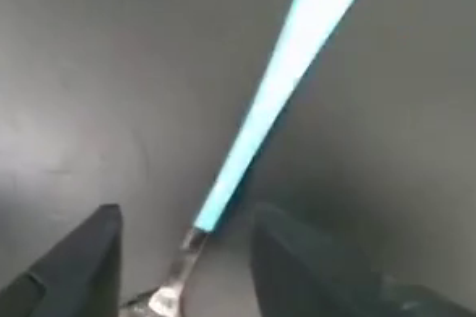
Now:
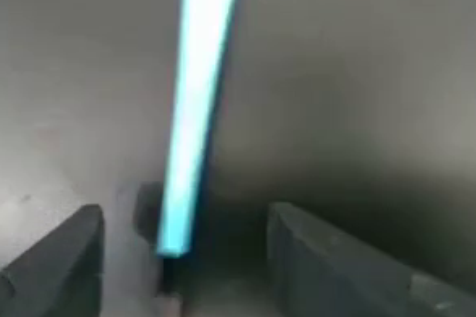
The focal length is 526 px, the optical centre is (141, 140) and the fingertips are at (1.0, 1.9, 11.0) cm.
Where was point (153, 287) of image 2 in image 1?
[178, 245]
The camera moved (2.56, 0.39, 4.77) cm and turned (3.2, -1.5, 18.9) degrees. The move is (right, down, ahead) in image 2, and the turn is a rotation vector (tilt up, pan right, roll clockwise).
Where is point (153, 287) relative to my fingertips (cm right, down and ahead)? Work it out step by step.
Same point in image 1: (178, 245)
Lens distortion: small
Without the rotation = (178, 245) rotated by (-3.2, 1.5, -18.9) degrees = (230, 255)
Parallax in x = 230 − 153 = 77 px
Pixels from centre = 230 − 141 = 89 px
Depth = (focal length × move right − pixels from centre × move ahead) ÷ parallax = (526 × 2.56 − 89 × 4.77) ÷ 77 = (1346.56 − 424.53) ÷ 77 = 922.03 ÷ 77 = 12.0 cm
Right of the camera = (x − centre x) × depth ÷ focal length = (153 − 141) × 12.0 ÷ 526 = 0.3 cm
Down from the camera = (y − centre y) × depth ÷ focal length = (287 − 140) × 12.0 ÷ 526 = 3.4 cm
From the fingertips = (right, down, depth) − fingertips = (0.3, 3.4, 12.0) − (1.0, 1.9, 11.0) = (-0.7, 1.5, 1.0) cm
If I closed now, would that point be between the fingertips? maybe
